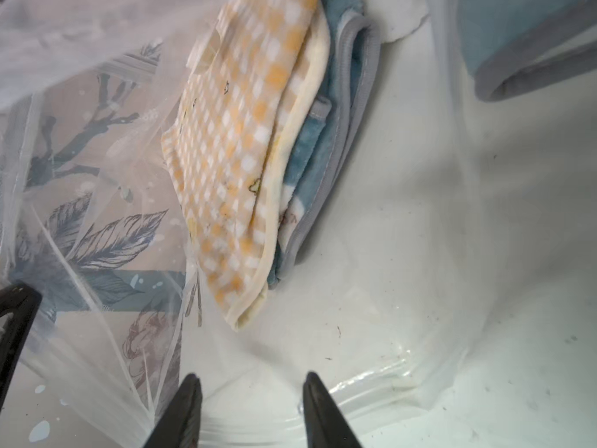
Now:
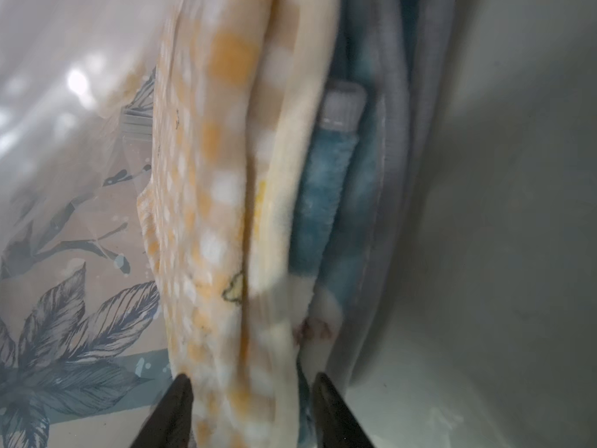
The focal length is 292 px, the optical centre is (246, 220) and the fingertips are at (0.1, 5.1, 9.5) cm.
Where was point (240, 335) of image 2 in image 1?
[252, 211]
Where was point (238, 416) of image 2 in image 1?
[243, 253]
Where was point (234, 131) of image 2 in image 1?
[271, 109]
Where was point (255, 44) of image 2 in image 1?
[287, 73]
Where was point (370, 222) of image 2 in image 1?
[325, 166]
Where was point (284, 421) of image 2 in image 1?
[265, 260]
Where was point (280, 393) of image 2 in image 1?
[267, 243]
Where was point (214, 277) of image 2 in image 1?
[245, 180]
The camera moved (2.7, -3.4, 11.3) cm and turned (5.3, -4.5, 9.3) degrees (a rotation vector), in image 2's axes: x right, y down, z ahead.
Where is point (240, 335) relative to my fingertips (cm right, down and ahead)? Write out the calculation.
Same point in image 1: (252, 211)
Lens distortion: small
Without the rotation = (252, 211) rotated by (-5.3, 4.5, -9.3) degrees = (276, 235)
Disparity in y = 235 − 335 = -100 px
Pixels from centre = 235 − 220 = 15 px
Depth = (focal length × move down − pixels from centre × move ahead) ÷ disparity = (292 × (-3.4) − 15 × 11.3) ÷ (-100) = (-992.8 − 169.5) ÷ (-100) = -1162.3 ÷ (-100) = 11.6 cm
Right of the camera ≈ -0.2 cm
Down from the camera ≈ 4.3 cm
From the fingertips = (right, down, depth) − fingertips = (-0.2, 4.3, 11.6) − (0.1, 5.1, 9.5) = (-0.3, -0.8, 2.1) cm
Would the fingertips close on that exact spot? no
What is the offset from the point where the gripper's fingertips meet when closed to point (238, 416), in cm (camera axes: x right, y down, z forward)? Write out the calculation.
Same point in image 1: (243, 253)
Lens distortion: small
Without the rotation = (243, 253) rotated by (-5.3, 4.5, -9.3) degrees = (274, 279)
Disparity in y = 279 − 416 = -137 px
Pixels from centre = 279 − 220 = 59 px
Depth = (focal length × move down − pixels from centre × move ahead) ÷ disparity = (292 × (-3.4) − 59 × 11.3) ÷ (-137) = (-992.8 − 666.7) ÷ (-137) = -1659.5 ÷ (-137) = 12.1 cm
Right of the camera ≈ -0.3 cm
Down from the camera ≈ 7.6 cm
From the fingertips = (right, down, depth) − fingertips = (-0.3, 7.6, 12.1) − (0.1, 5.1, 9.5) = (-0.4, 2.5, 2.6) cm
Would the fingertips close on that exact spot? no
